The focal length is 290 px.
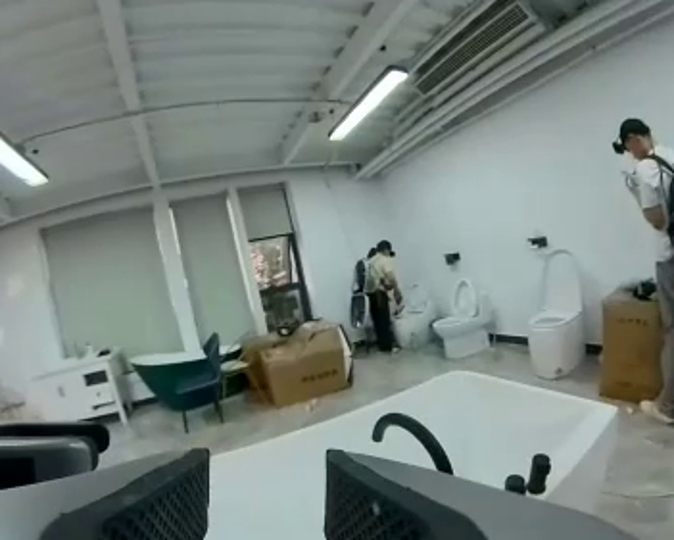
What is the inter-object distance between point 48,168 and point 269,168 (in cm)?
269.6

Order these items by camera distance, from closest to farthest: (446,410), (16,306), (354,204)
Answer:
1. (446,410)
2. (16,306)
3. (354,204)

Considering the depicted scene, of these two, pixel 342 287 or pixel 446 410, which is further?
pixel 342 287

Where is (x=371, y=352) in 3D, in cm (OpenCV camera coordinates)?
(48.4, 108.7, 384.8)

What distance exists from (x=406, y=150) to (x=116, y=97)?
3.506m

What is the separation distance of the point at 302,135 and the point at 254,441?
315.3cm

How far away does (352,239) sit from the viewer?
4.442 m

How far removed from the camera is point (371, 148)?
4413mm

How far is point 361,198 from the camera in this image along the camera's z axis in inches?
181.54

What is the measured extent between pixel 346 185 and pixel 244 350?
291.7 cm

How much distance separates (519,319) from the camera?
3115 millimetres

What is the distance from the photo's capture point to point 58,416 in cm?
197.1

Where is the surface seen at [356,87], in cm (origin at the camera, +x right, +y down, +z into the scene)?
(26.7, -187.8, 287.5)

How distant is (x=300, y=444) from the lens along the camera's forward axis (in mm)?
974

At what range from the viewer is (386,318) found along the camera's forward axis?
12.767ft

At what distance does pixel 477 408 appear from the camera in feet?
3.916

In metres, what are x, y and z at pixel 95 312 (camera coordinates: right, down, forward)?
(-3.039, 0.471, 2.828)

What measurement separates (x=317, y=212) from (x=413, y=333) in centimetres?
213.5

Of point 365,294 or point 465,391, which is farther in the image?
point 365,294

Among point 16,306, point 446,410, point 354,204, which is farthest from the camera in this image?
point 354,204

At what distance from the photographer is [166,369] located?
2438 millimetres

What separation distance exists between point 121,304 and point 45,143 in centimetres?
214.1

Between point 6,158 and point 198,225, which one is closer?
point 6,158
